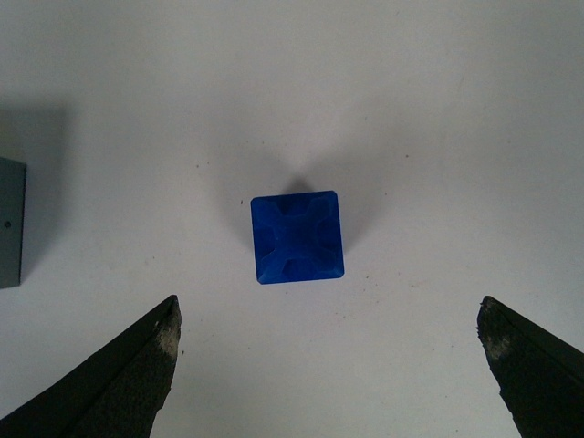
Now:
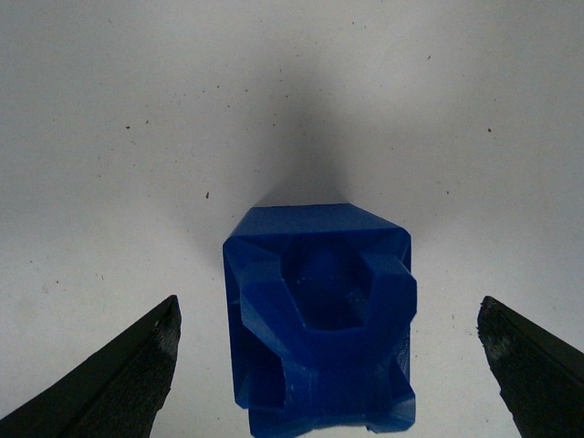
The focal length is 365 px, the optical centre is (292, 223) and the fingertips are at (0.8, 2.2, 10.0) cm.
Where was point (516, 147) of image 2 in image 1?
[425, 165]
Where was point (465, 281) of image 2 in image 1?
[404, 250]
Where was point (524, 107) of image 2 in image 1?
[426, 142]
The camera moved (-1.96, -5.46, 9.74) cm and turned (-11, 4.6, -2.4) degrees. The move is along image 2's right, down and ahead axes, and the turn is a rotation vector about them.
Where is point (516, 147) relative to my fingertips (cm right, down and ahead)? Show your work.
Match in image 1: (425, 165)
Lens distortion: small
Corrected for the turn = (425, 165) rotated by (11, -4.6, 2.4) degrees = (402, 98)
Disparity in x = 402 − 516 = -114 px
Pixels from centre = 402 − 292 = 110 px
Depth = (focal length × move right − pixels from centre × move ahead) ÷ disparity = (365 × (-1.96) − 110 × 9.74) ÷ (-114) = (-715.4 − 1071.4) ÷ (-114) = -1786.8 ÷ (-114) = 15.7 cm
Right of the camera = (x − centre x) × depth ÷ focal length = (516 − 292) × 15.7 ÷ 365 = 9.6 cm
Down from the camera = (y − centre y) × depth ÷ focal length = (147 − 223) × 15.7 ÷ 365 = -3.3 cm
Offset = (right, down, depth) − fingertips = (9.6, -3.3, 15.7) − (0.8, 2.2, 10.0) = (8.8, -5.5, 5.7) cm
Between the fingers? no
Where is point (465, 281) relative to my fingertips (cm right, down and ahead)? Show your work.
Match in image 1: (404, 250)
Lens distortion: small
Corrected for the turn = (404, 250) rotated by (11, -4.6, 2.4) degrees = (373, 184)
Disparity in y = 184 − 281 = -97 px
Pixels from centre = 184 − 223 = -39 px
Depth = (focal length × move down − pixels from centre × move ahead) ÷ disparity = (365 × (-5.46) − (-39) × 9.74) ÷ (-97) = (-1992.9 − (-379.86)) ÷ (-97) = -1613.04 ÷ (-97) = 16.6 cm
Right of the camera = (x − centre x) × depth ÷ focal length = (465 − 292) × 16.6 ÷ 365 = 7.9 cm
Down from the camera = (y − centre y) × depth ÷ focal length = (281 − 223) × 16.6 ÷ 365 = 2.6 cm
Offset = (right, down, depth) − fingertips = (7.9, 2.6, 16.6) − (0.8, 2.2, 10.0) = (7.1, 0.4, 6.6) cm
Between the fingers? no
